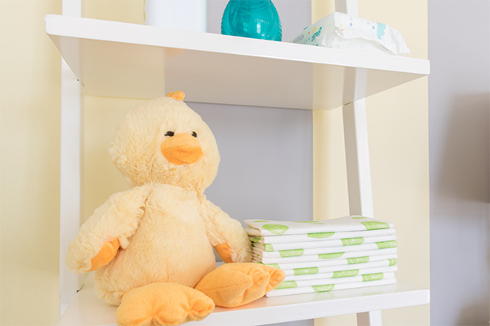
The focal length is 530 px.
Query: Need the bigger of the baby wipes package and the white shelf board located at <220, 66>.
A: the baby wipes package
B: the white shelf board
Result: B: the white shelf board
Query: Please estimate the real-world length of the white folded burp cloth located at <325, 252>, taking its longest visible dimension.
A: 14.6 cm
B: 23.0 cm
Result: B: 23.0 cm
